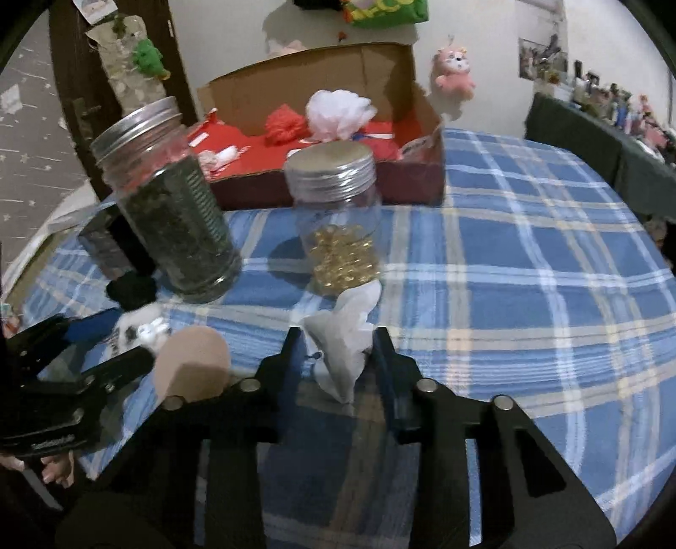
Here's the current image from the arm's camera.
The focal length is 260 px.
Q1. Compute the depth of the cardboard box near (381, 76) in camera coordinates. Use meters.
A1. About 0.31 meters.

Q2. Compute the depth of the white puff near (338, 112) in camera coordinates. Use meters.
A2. About 0.29 meters.

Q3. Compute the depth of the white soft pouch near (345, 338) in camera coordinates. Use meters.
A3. About 0.11 meters.

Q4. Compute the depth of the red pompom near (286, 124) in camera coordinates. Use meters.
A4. About 0.33 meters.

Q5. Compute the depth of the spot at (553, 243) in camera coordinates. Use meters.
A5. About 0.15 meters.

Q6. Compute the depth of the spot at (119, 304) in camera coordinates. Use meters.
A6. About 0.15 meters.

